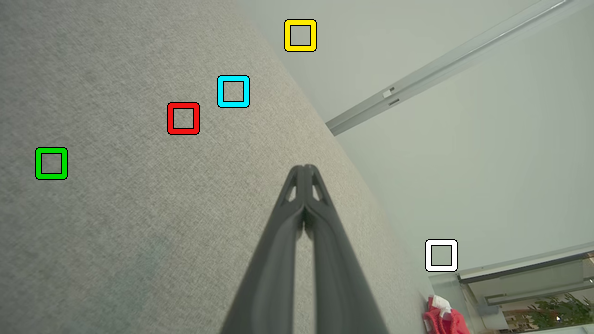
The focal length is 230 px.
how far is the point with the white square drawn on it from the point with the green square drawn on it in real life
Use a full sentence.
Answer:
Measured point to point, the point with the green square drawn on it and the point with the white square drawn on it are 1315 mm apart.
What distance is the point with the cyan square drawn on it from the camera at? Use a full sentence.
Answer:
The camera sees the point with the cyan square drawn on it at a depth of 247 mm.
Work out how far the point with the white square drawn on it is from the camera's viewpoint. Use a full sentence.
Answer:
The camera is separated from the point with the white square drawn on it by 1048 mm.
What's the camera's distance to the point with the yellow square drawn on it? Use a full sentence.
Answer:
The scene depth at the point with the yellow square drawn on it is 666 mm.
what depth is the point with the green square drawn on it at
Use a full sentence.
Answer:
The point with the green square drawn on it has a depth from the camera of 111 mm.
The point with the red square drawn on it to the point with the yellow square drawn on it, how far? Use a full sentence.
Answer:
From the point with the red square drawn on it to the point with the yellow square drawn on it it is 595 mm.
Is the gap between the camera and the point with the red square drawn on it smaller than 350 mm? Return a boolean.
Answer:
True
